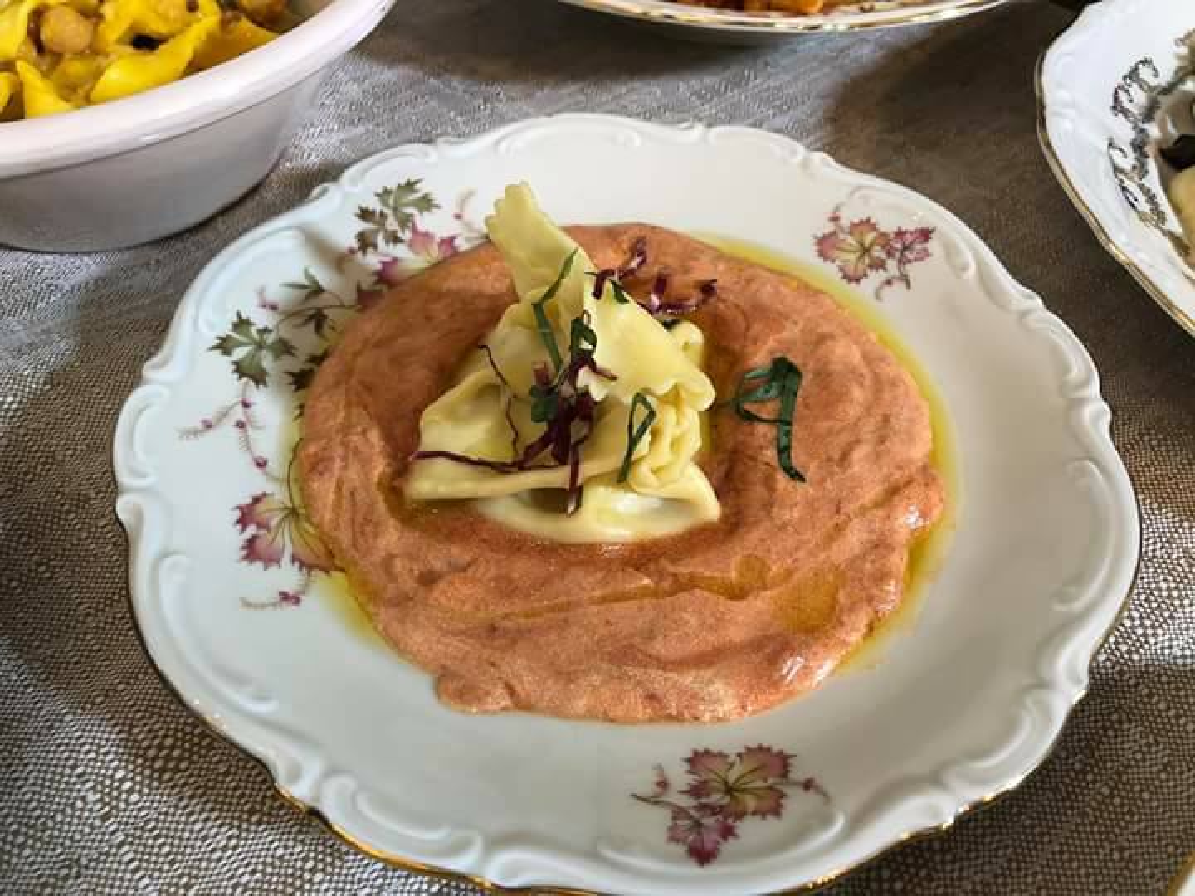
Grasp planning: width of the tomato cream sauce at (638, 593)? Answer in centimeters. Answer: It's about 14.4 cm across.
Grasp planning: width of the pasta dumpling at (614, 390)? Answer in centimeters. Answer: It's about 7.5 cm across.
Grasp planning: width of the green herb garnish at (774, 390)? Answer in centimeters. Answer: It's about 1.5 cm across.
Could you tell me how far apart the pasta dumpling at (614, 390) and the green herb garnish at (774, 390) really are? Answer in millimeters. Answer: Best guess: 40 mm.
